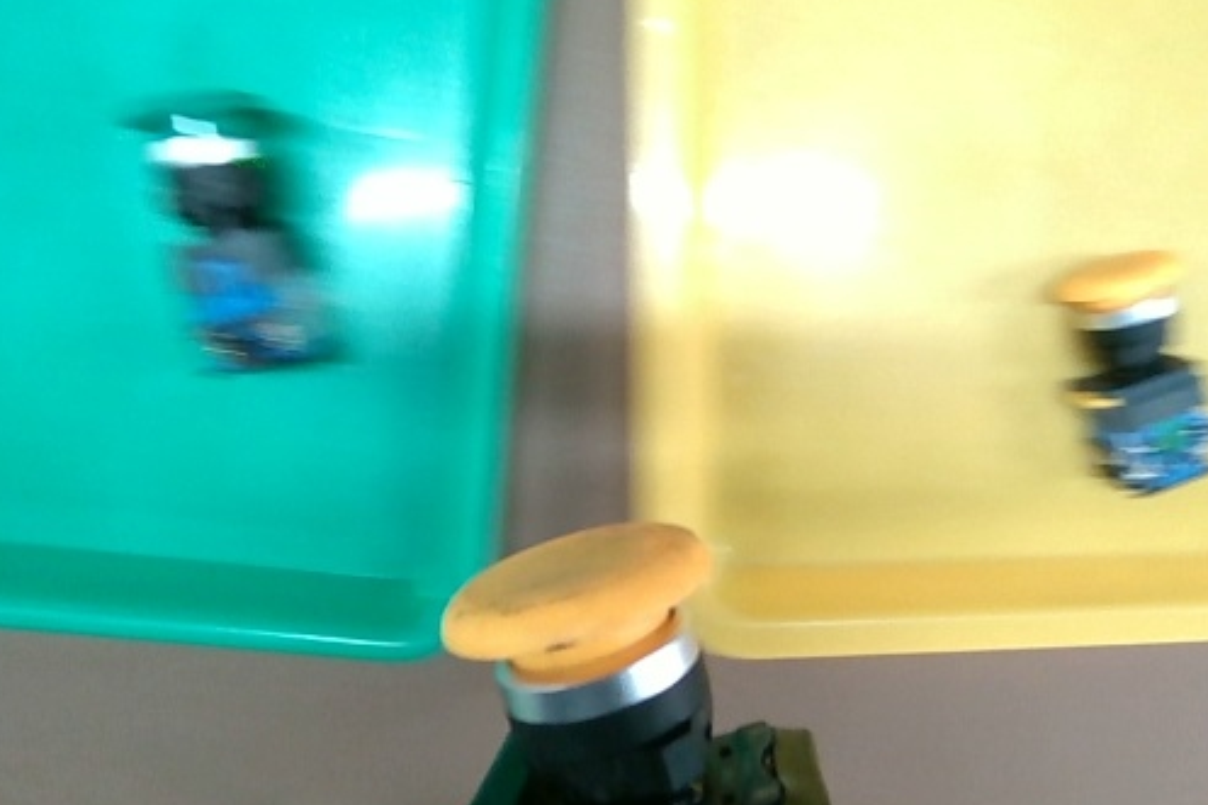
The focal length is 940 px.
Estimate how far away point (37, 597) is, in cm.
29.8
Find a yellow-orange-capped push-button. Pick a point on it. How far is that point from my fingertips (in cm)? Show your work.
Where the fingertips would meet: at (665, 786), depth ≈ 16.4 cm
Yellow-orange-capped push-button: at (572, 609), depth ≈ 13.3 cm
Ahead = object depth - fingertip depth = 13.3 - 16.4 = -3.1 cm
Right of the fingertips ≈ -1.1 cm
Down from the fingertips ≈ -3.6 cm
Distance = sqrt(ahead^2 + right^2 + down^2) = sqrt((-3.1)^2 + (-1.1)^2 + (-3.6)^2) = 4.9 cm
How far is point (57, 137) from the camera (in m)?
0.291
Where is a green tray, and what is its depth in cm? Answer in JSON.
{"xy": [147, 494], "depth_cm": 31.2}
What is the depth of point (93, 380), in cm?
30.5
